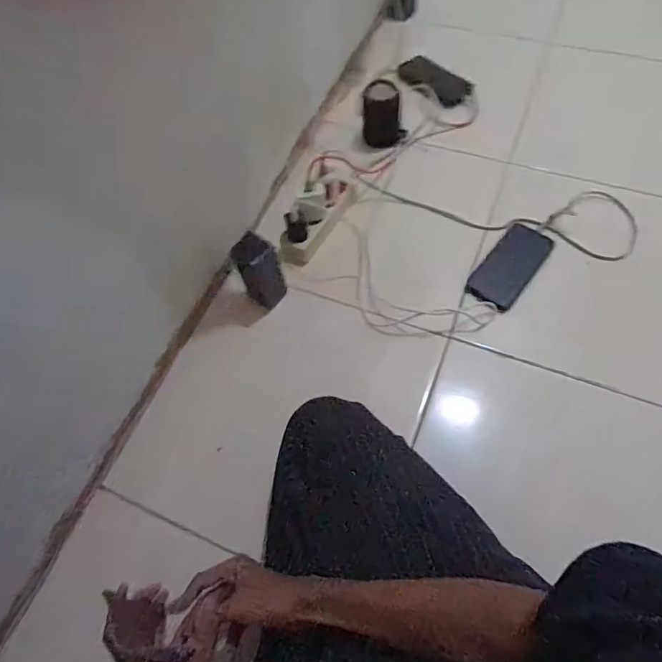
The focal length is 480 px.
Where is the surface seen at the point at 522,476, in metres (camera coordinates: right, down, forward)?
(0.267, 0.203, 0.671)

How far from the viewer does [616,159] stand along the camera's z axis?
0.87 meters

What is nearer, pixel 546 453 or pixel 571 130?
pixel 546 453

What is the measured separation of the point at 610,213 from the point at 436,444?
0.49m

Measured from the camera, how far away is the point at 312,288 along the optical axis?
2.540 feet

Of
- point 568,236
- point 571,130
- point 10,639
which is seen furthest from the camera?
point 571,130

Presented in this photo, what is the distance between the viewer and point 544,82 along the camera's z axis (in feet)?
3.20

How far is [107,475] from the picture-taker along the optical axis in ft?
2.27

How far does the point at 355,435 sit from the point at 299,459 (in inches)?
2.85

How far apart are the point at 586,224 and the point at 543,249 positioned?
9.6cm

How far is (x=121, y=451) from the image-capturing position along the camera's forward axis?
2.308 feet

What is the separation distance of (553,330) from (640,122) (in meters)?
0.48

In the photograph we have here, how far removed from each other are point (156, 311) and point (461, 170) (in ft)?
2.01

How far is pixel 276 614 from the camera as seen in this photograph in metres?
0.49

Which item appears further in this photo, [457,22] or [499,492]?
[457,22]

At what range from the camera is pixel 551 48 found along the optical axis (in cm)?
103.1

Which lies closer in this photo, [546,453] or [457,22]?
[546,453]

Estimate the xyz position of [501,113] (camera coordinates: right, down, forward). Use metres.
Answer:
(0.344, -0.439, 0.943)

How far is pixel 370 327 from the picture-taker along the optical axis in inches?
29.73

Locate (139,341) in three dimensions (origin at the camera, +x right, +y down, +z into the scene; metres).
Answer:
(-0.266, 0.014, 0.668)

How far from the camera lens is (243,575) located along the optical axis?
52.3 centimetres

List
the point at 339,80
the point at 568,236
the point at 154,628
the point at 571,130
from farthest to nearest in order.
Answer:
the point at 339,80 > the point at 571,130 > the point at 568,236 > the point at 154,628

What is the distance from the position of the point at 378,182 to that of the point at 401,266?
7.35 inches
